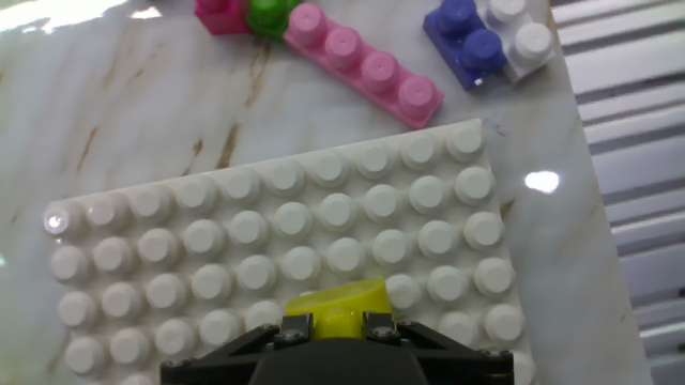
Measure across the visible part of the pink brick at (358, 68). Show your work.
Physical size: about 3.2 cm
Edges: (348, 85), (373, 47)
Size in pixels = sqrt((373 - 348)^2 + (85 - 47)^2) = 45 px
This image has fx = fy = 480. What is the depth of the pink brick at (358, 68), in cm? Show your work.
Depth = focal length * physical size / size in pixels = 480 * 3.2 / 45 = 34.1 cm
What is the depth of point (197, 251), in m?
0.332
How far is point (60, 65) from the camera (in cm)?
38.8
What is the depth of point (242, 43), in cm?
38.2
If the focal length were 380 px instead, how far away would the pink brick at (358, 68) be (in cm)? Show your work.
Depth = focal length * physical size / size in pixels = 380 * 3.2 / 45 = 27.0 cm
